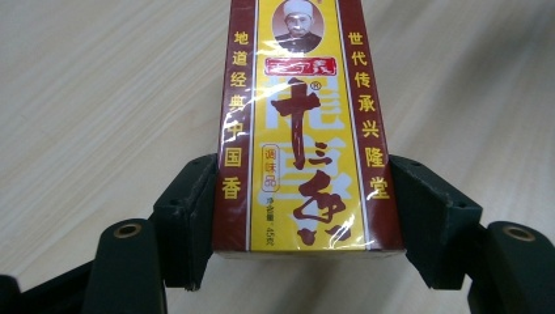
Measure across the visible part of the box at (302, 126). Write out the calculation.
Real span ≈ 4.9 cm
Endpoints: (221, 126), (382, 126)
Span in the image = 382 - 221 = 161 px
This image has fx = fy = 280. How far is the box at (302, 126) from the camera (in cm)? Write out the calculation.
Distance from the camera = focal length * real span / span in the image = 280 * 4.9 / 161 = 8.5 cm
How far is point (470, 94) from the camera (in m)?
0.165
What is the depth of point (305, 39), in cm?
10.0
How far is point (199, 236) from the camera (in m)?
0.069
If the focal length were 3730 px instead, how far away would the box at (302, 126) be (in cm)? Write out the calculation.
Distance from the camera = focal length * real span / span in the image = 3730 * 4.9 / 161 = 113.5 cm
